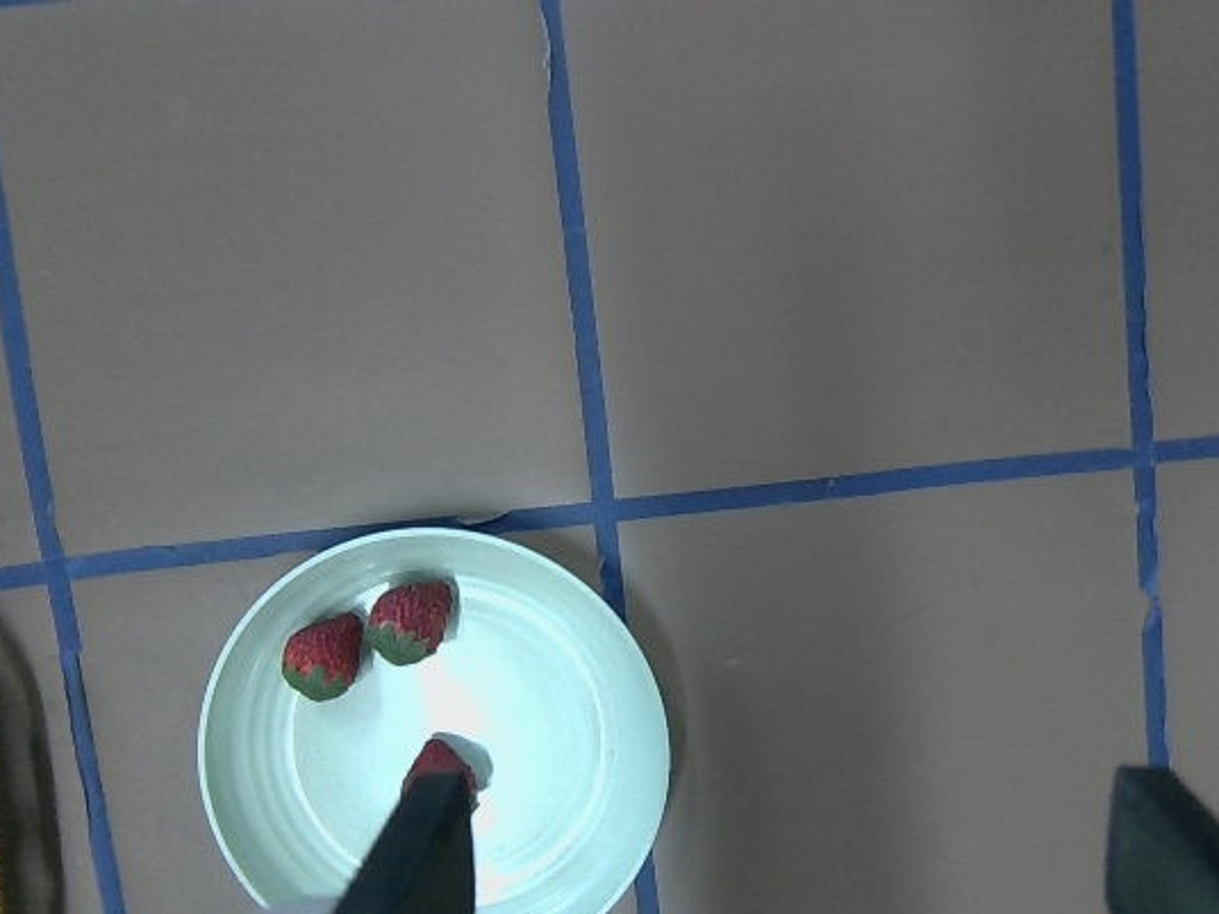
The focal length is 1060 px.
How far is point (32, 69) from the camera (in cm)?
43.8
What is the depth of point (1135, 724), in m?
0.485
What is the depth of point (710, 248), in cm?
45.6
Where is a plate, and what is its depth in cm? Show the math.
Location: (560, 685)
Edges: (216, 658), (658, 825)
Apparent size = √((658 - 216)² + (825 - 658)²) = 472 px
Actual size ≈ 19.9 cm
Depth = focal length × actual size / apparent size = 1060 × 19.9 / 472 = 44.7 cm
